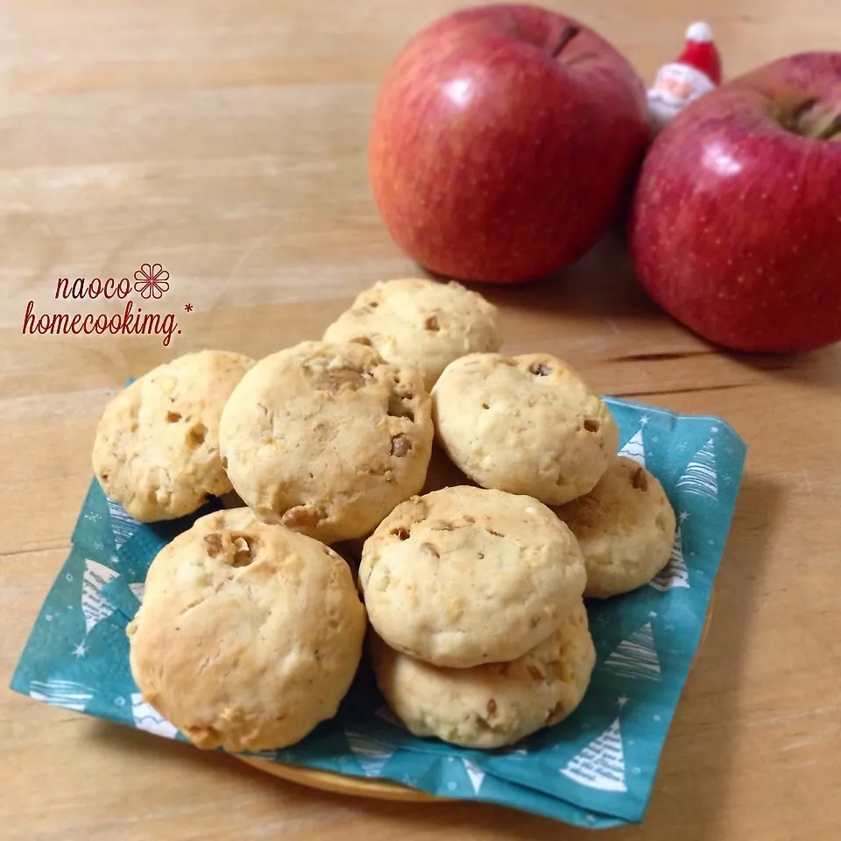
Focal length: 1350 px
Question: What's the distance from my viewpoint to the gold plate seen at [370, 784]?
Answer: 12.1 in.

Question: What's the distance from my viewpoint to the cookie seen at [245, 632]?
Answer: 12.0 in.

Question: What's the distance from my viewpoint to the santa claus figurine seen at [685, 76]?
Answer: 19.5 in.

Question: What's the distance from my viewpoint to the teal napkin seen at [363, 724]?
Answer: 12.5 in.

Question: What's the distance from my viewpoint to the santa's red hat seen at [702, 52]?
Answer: 20.5 in.

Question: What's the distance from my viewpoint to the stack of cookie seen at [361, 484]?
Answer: 12.7 in.

